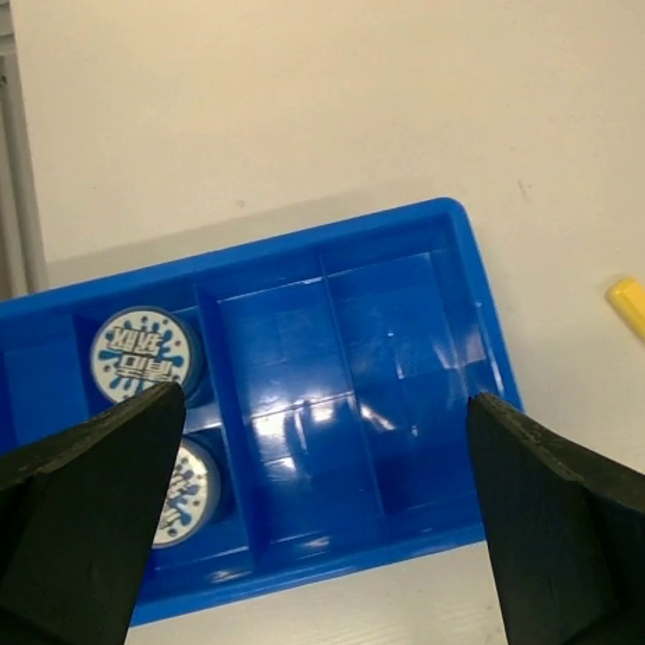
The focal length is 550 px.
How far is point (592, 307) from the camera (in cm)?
40.3
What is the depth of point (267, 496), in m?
0.384
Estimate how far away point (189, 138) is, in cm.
41.9
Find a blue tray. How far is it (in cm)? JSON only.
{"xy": [350, 332], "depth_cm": 39.9}
